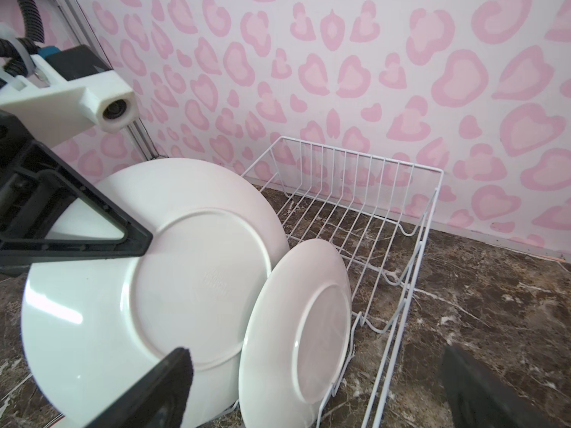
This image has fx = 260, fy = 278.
Operator: If I'm looking through this camera, how far away is the smaller white plate at pixel (x=295, y=333)? No need to be exact.
Robot: 22 cm
Operator: Which one is more distant from the lens: the spot at pixel (x=59, y=285) or the spot at pixel (x=556, y=78)?
Robot: The spot at pixel (x=556, y=78)
Operator: Going by depth from the camera, is the spot at pixel (x=563, y=150) the nearer one relative to the spot at pixel (x=31, y=272)?
Robot: Nope
Operator: How far away does the spot at pixel (x=360, y=15) sit from the point where this was shot? No need to be exact.
Robot: 36 cm
Operator: Work out how far the spot at pixel (x=484, y=126) is from the camera's viewpoint. No need to be exact.
Robot: 36 cm
Operator: What is the Euclidean distance between the spot at pixel (x=484, y=126) and the smaller white plate at pixel (x=295, y=333)? No need to be exact.
Robot: 39 cm
Operator: The spot at pixel (x=69, y=108) to the spot at pixel (x=59, y=285), how far? No need to be exact.
Robot: 11 cm
Operator: Give me the depth of the spot at pixel (x=69, y=108). No need to be exact.
Robot: 19 cm
